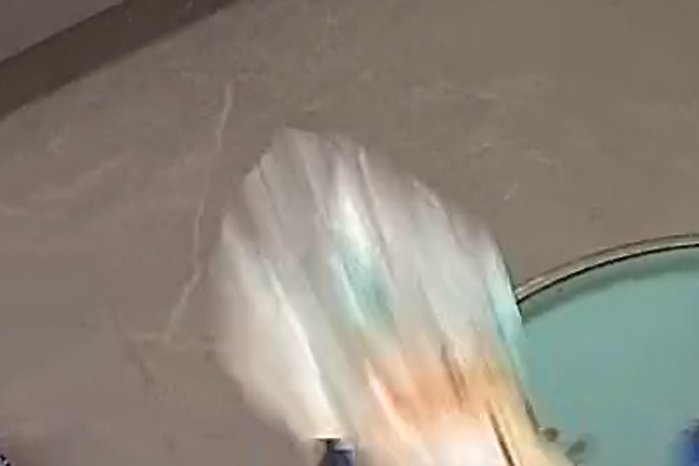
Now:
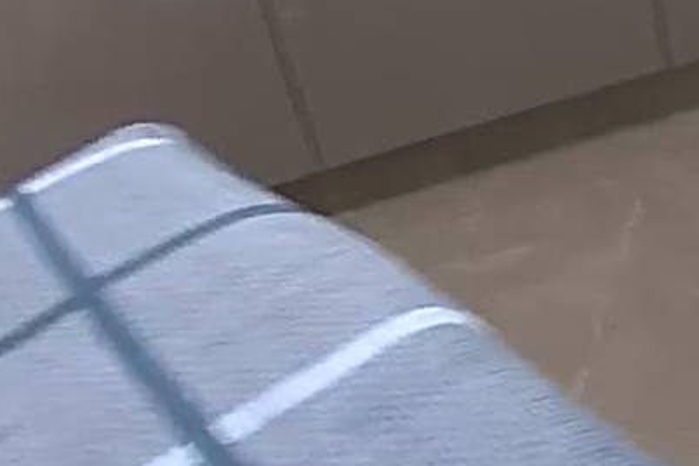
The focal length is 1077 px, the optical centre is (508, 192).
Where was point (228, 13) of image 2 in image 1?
out of view
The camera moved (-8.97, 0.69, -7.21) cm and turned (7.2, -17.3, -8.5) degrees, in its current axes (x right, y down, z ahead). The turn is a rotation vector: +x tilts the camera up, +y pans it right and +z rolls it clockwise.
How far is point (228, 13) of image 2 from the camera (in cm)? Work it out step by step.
Match in image 1: out of view, so can't triangulate
Depth by eye ≈ 111.0 cm
